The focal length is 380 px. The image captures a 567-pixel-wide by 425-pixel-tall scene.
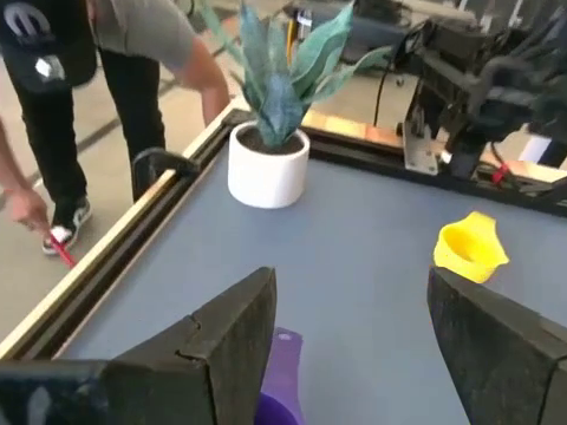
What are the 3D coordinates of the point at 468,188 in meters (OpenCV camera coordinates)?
(0.275, -0.036, 0.546)

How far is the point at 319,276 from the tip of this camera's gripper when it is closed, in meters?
0.285

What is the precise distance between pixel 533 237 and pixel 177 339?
0.550 m

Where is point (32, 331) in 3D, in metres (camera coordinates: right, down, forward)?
(-0.183, 0.087, 0.295)

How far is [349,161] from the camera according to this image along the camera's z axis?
22.51 inches

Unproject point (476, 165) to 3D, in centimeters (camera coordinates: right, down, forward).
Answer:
(29.2, -7.1, 55.2)

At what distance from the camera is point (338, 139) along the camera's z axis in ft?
1.998

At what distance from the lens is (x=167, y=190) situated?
45.4 cm

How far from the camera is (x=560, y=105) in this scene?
33.7 centimetres

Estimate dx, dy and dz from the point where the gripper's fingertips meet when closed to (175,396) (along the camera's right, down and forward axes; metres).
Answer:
(-0.034, 0.003, -0.059)

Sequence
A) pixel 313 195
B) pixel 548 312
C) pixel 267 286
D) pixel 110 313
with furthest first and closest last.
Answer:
pixel 313 195 → pixel 548 312 → pixel 110 313 → pixel 267 286

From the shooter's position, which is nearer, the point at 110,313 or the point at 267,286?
the point at 267,286

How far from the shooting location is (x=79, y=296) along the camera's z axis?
322mm

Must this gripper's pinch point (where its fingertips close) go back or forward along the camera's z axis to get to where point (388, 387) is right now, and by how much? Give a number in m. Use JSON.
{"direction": "forward", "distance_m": 0.193}

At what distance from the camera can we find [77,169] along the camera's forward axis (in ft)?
4.553

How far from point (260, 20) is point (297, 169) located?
0.170m

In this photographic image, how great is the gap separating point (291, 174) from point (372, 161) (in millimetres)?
176

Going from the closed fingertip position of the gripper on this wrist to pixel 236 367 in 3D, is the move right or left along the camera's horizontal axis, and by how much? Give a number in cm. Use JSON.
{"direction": "left", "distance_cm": 2.9}

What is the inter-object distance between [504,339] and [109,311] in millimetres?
331

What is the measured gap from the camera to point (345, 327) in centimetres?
34.3

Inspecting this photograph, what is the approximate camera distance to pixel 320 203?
0.491 meters

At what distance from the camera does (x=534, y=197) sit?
0.534m

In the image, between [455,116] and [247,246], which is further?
[455,116]

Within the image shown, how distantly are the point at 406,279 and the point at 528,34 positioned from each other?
12.18 inches

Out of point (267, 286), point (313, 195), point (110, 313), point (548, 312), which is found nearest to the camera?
point (267, 286)

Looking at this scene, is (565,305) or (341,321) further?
(565,305)

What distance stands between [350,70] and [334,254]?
0.195 m
